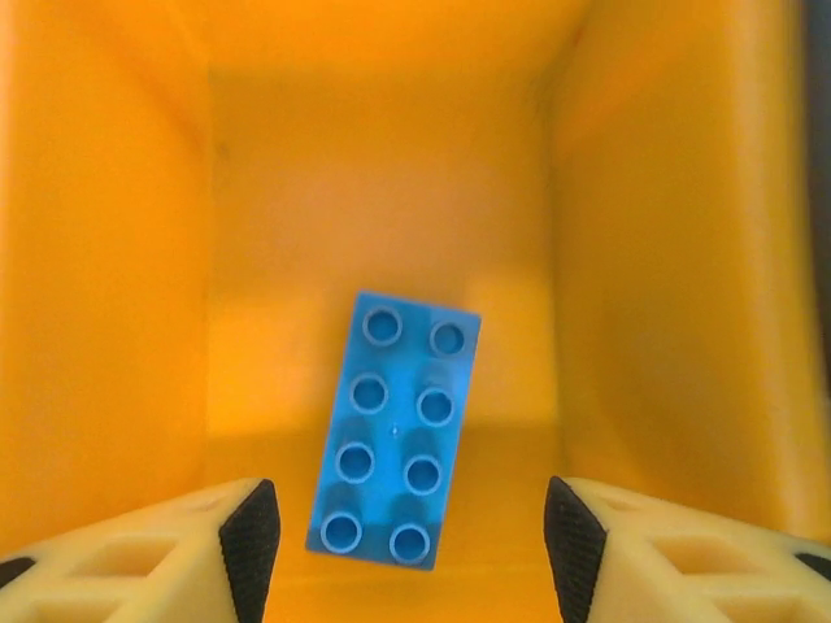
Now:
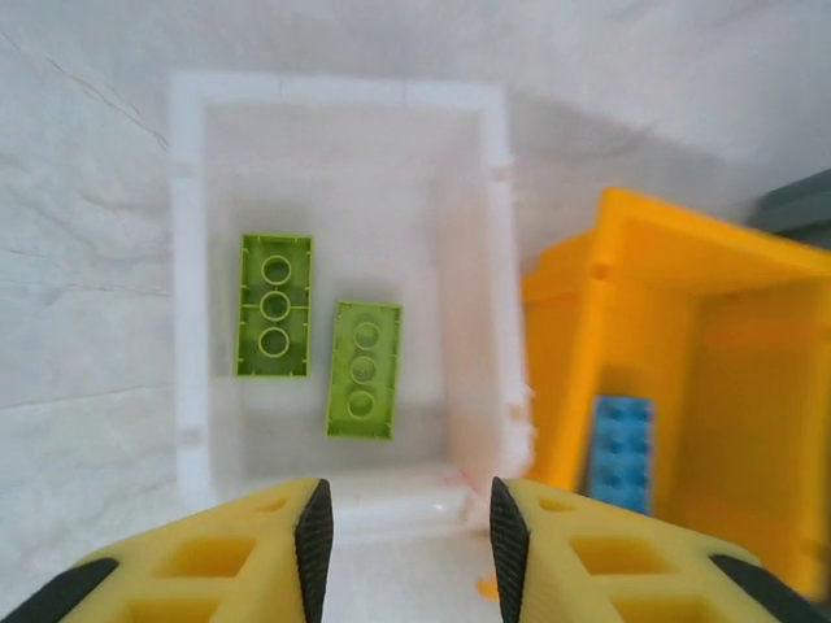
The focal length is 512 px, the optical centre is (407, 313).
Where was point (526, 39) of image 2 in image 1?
out of view
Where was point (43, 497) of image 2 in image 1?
out of view
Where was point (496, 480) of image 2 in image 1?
on the gripper
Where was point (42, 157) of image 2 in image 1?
out of view
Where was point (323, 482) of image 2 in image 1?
on the gripper
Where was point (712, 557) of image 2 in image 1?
on the gripper
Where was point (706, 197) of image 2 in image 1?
out of view
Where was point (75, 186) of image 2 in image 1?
out of view
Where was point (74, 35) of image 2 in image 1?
out of view
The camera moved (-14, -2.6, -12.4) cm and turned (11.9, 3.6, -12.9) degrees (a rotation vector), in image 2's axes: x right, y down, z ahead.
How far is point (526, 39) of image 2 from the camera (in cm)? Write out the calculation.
Same point in image 1: out of view, so can't triangulate
Depth by eye: about 28.5 cm
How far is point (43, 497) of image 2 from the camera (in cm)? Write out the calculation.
Same point in image 1: out of view, so can't triangulate
Depth by eye: about 22.2 cm
